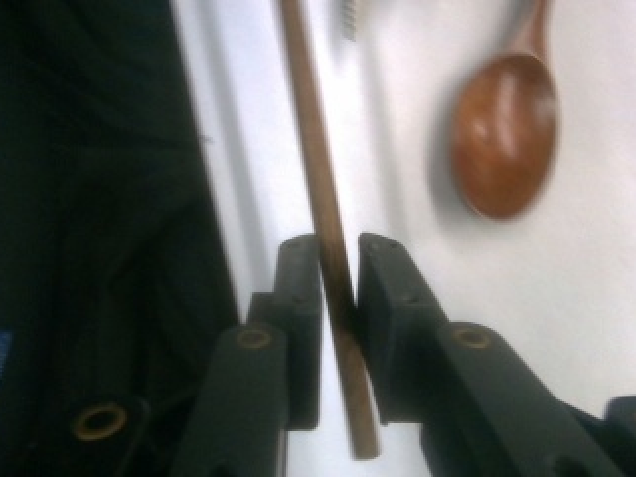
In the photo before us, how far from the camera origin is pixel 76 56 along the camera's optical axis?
20.1cm

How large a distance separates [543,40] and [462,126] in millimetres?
53

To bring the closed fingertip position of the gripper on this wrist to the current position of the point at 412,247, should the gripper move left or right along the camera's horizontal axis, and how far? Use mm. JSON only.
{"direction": "right", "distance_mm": 33}

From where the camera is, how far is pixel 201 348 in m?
0.20

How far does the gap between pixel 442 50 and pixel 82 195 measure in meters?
0.17

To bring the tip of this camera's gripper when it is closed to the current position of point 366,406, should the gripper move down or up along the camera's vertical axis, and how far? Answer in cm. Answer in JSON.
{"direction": "down", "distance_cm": 2.7}

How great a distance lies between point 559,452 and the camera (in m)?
0.05

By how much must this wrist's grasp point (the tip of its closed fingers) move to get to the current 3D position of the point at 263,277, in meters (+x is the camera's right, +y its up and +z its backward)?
(-0.025, -0.006, -0.055)

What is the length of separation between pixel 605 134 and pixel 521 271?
0.07 metres

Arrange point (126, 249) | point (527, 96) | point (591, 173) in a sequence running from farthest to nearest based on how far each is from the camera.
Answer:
point (126, 249) → point (591, 173) → point (527, 96)

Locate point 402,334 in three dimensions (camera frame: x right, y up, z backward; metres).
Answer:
(0.015, -0.017, -0.075)

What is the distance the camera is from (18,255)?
17.6 cm

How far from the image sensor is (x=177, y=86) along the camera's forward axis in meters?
0.21

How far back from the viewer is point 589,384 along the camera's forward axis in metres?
0.18

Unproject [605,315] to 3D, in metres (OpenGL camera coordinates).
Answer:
(0.117, -0.031, -0.180)

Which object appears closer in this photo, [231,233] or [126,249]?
[231,233]

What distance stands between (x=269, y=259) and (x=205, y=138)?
0.05m

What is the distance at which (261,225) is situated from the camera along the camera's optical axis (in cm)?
16.7

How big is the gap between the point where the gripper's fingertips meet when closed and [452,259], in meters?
0.08

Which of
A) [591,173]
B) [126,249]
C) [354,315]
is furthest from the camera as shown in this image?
[126,249]

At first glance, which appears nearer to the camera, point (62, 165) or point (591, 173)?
point (591, 173)

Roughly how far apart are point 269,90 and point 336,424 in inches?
5.26

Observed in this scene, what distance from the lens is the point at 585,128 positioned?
0.18 metres

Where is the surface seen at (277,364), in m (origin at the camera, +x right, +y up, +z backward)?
(-0.006, -0.019, -0.064)

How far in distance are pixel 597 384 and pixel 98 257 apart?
22.4 cm

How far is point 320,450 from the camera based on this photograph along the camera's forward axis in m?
0.17

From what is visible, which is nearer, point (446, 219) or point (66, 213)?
point (446, 219)
